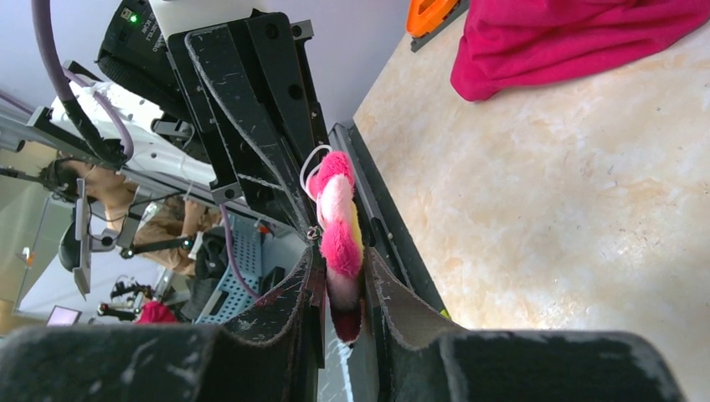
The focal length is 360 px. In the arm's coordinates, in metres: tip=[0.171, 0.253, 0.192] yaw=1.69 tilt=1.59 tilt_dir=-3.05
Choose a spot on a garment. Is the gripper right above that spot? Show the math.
Garment: pixel (536, 42)
Where the gripper would land: (585, 349)
Gap right in the image ≈ 0.082 m, after correcting for the viewing angle (in raw pixels, the point is left of the landing spot)
Gap up in the image ≈ 0.251 m
Image right, in the arm's axes = (cos(yaw), sin(yaw)) = (cos(1.69), sin(1.69)) = (-0.119, 0.993)
Image up, in the arm's axes = (-sin(yaw), cos(yaw)) = (-0.993, -0.119)
Move = gap right × image right + gap up × image up = 0.082 × (-0.119, 0.993) + 0.251 × (-0.993, -0.119) = (-0.259, 0.052) m
Target = tip + move = (0.171, 0.253) + (-0.259, 0.052) = (-0.088, 0.305) m
Distance to move = √((-0.259)² + 0.052²) = 0.264 m
Lined up (within 0.02 m)? 0.264 ≥ 0.02, so no
